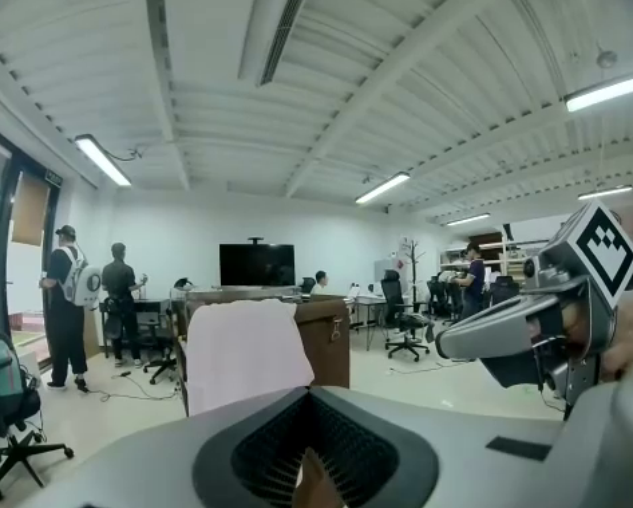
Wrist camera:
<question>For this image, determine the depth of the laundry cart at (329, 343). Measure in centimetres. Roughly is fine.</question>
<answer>Somewhere near 49 centimetres.</answer>
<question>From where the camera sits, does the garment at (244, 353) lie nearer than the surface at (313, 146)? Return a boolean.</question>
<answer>true</answer>
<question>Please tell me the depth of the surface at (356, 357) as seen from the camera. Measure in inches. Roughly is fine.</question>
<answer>The depth is 103 inches.</answer>
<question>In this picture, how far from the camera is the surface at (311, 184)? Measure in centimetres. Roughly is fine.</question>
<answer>394 centimetres.</answer>
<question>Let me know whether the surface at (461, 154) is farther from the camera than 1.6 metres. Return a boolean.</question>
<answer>true</answer>
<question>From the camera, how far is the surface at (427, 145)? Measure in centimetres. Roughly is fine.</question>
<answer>Estimated at 260 centimetres.</answer>
